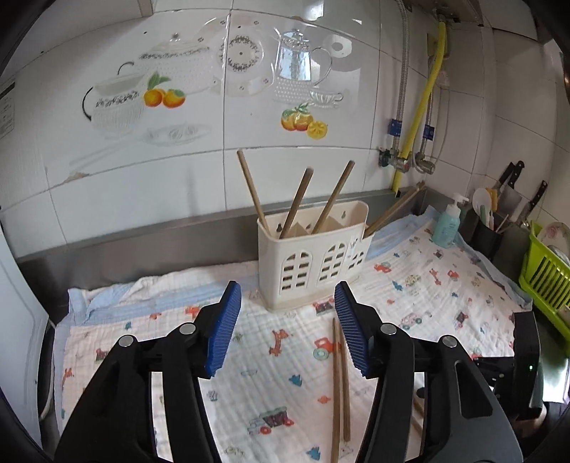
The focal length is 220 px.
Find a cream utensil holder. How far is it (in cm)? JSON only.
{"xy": [301, 267], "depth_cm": 30.0}
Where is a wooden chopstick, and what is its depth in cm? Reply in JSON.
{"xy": [240, 153], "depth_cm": 26.1}
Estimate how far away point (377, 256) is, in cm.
47.3
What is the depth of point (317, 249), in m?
0.29
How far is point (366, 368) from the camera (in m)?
0.06
